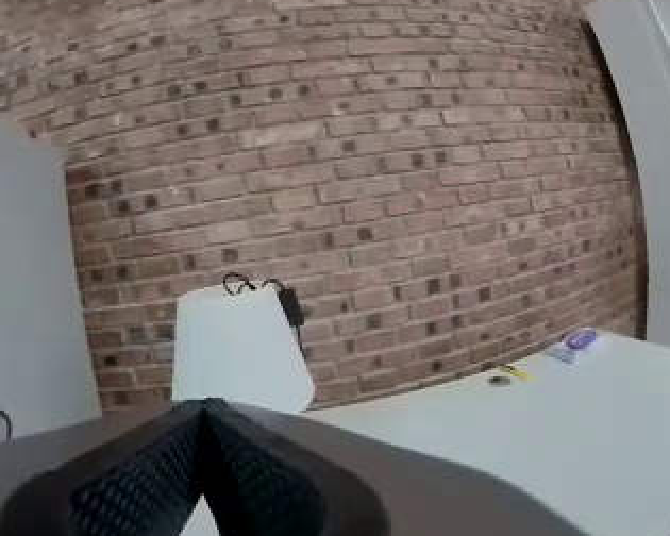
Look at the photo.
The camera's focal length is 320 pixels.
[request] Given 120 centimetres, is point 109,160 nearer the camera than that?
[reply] yes
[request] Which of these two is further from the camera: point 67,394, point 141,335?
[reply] point 141,335
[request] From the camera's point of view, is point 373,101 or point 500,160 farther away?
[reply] point 500,160
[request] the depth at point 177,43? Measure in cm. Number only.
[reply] 68.0
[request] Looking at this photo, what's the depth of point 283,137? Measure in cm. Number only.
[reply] 79.0
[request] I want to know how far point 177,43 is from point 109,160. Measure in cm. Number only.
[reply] 38.6
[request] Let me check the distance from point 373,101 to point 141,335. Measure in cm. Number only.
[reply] 89.2
